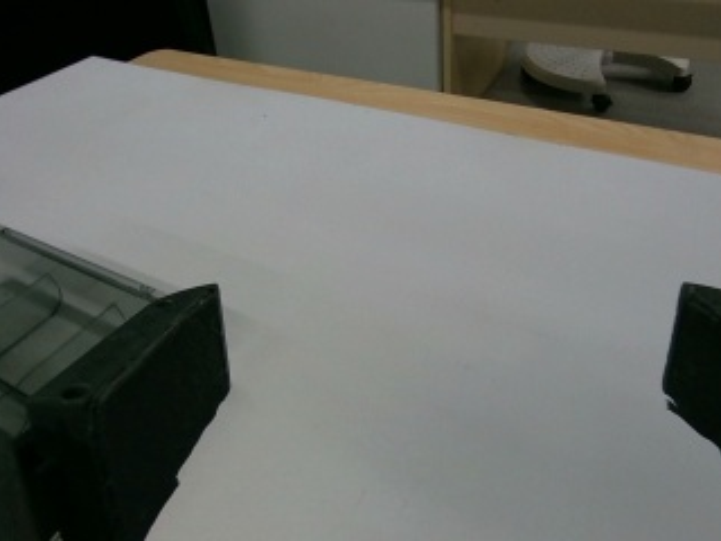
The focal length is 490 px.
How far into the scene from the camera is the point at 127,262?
0.343 meters

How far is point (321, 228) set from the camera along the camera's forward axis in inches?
13.54

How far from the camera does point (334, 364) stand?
0.856 feet

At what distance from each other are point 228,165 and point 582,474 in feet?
1.140

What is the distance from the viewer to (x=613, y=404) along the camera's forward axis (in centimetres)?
22.1

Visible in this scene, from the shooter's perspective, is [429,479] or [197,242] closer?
[429,479]

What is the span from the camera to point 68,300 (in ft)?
1.023

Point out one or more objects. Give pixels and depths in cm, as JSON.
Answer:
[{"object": "box", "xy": [5, 298], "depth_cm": 33.0}]

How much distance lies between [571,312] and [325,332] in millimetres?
137

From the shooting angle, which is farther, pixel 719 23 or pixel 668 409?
pixel 719 23

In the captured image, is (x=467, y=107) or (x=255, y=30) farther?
(x=255, y=30)

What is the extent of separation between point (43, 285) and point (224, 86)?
0.317 meters

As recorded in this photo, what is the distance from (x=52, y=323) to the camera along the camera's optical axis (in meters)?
0.307

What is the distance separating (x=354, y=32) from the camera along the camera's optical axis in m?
1.525

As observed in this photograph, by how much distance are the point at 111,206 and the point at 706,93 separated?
6.389ft

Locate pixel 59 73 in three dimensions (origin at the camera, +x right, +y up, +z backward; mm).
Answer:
(-371, 245, -637)

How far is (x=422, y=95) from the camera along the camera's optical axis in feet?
1.722

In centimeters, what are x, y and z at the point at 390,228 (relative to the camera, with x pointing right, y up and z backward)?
(2.1, 2.8, -33.5)
